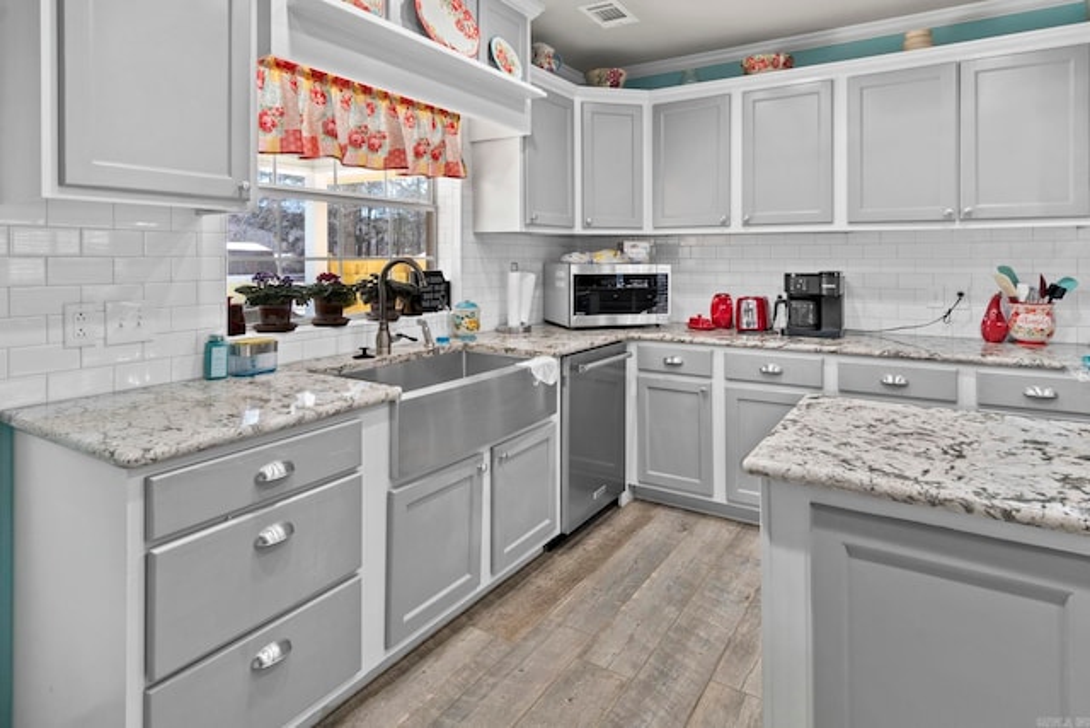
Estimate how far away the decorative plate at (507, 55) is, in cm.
303.9
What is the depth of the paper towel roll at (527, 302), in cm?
366.6
